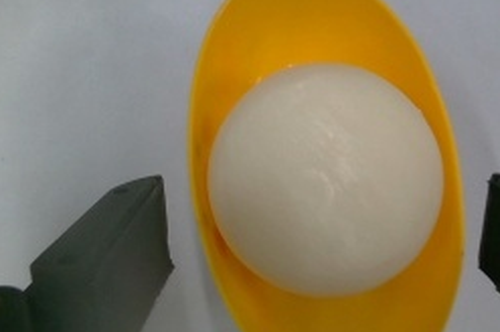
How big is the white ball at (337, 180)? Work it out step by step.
Actual size ≈ 6.0 cm
Edge pixels: (209, 180), (442, 180)
Apparent size = 442 - 209 = 233 px
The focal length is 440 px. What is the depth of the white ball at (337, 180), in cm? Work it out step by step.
Depth = focal length * actual size / apparent size = 440 * 6.0 / 233 = 11.3 cm
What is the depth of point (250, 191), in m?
0.11
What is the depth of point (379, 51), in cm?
13.5
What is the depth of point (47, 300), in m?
0.06
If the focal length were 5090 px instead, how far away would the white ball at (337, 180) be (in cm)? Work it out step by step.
Depth = focal length * actual size / apparent size = 5090 * 6.0 / 233 = 131.1 cm
